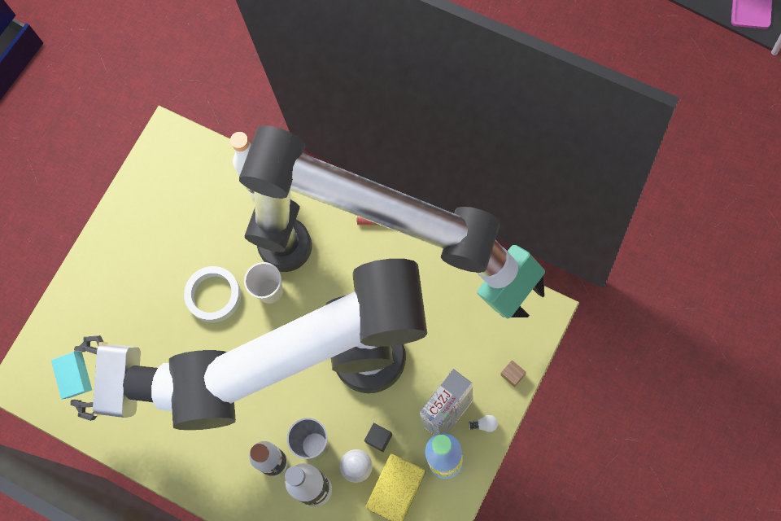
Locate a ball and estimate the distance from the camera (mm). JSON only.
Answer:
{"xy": [355, 466], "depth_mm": 1922}

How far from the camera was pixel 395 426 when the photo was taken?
1993 mm

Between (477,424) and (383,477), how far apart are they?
0.619 ft

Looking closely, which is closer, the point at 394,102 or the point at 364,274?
the point at 364,274

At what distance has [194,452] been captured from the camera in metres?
2.008

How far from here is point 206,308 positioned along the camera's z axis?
208.4 centimetres

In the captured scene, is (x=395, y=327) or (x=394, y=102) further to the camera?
(x=394, y=102)

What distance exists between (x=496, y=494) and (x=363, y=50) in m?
1.179

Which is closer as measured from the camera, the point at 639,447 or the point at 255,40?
the point at 255,40

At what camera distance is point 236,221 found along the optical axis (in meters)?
2.129

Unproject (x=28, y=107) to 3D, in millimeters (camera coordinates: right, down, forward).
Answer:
(-1036, -436, 3203)

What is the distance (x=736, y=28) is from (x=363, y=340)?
1.896 metres

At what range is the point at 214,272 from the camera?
207.8cm

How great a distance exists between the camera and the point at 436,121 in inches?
95.38

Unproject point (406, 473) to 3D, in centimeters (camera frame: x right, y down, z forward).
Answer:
(2.7, 36.8, 193.6)

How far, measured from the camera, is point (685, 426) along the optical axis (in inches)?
110.29

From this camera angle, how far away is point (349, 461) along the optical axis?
1.927 m

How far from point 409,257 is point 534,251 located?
2.983 ft

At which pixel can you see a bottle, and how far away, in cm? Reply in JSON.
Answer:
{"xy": [307, 484], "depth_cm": 180.0}
